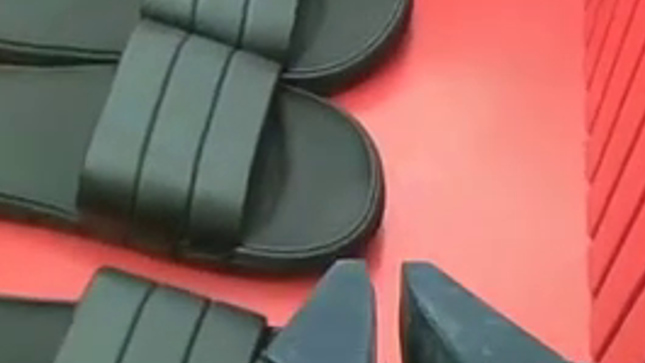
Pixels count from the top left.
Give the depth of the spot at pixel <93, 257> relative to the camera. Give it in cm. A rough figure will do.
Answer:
Looks like 38 cm.
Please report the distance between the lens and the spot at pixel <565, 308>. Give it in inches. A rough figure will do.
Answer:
Looks like 14 in.
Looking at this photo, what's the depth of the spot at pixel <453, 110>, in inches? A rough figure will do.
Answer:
Close to 17 in.
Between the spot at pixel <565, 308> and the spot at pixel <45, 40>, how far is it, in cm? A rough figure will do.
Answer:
It comes to 30 cm.
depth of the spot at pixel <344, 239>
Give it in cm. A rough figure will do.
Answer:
The camera is 36 cm from the spot at pixel <344, 239>.
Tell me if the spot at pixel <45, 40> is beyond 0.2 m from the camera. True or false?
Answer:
true
